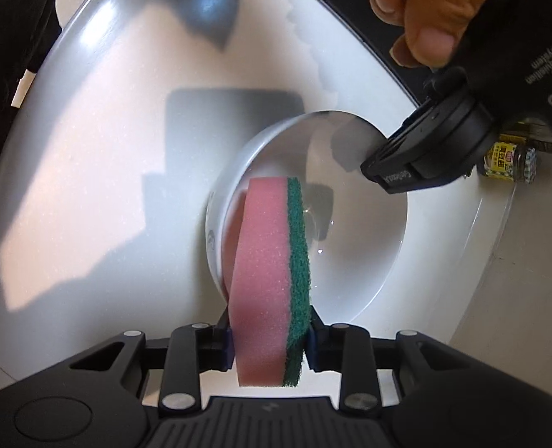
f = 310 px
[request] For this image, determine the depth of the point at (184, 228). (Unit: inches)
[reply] 8.7
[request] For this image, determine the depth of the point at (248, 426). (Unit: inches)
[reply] 1.9
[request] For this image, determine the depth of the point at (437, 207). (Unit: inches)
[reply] 15.5
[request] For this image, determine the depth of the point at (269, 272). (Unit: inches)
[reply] 4.5
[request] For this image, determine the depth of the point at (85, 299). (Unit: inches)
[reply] 7.6
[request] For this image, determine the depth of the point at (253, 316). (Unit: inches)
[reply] 4.2
